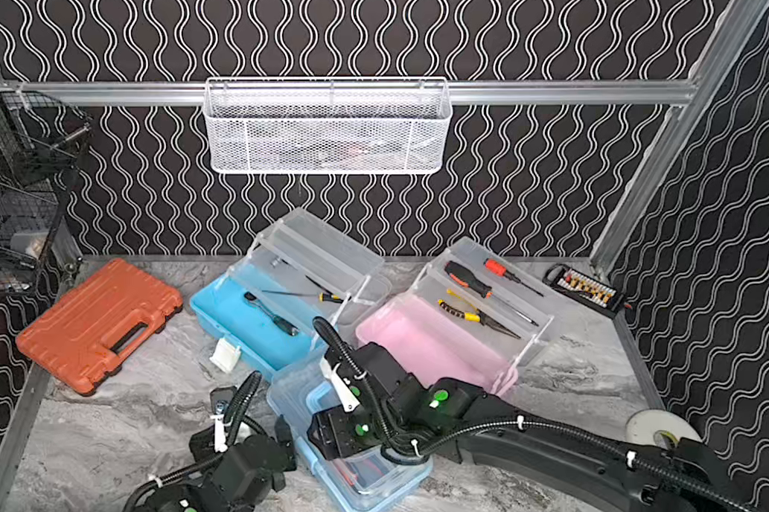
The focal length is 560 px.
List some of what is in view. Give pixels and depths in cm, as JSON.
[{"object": "black orange screwdriver", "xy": [464, 277], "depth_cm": 102.3}, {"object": "red tool case", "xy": [80, 340], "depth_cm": 102.7}, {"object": "red small screwdriver", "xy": [498, 268], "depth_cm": 104.7}, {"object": "black bit set case", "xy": [592, 290], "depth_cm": 114.8}]
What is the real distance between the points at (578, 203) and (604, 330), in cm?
26.7
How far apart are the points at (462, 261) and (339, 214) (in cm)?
28.4
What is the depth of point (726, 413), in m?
0.877
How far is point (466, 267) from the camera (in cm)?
103.1
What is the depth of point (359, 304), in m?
1.044
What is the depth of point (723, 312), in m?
0.892
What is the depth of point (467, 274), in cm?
102.5
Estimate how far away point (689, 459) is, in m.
0.458
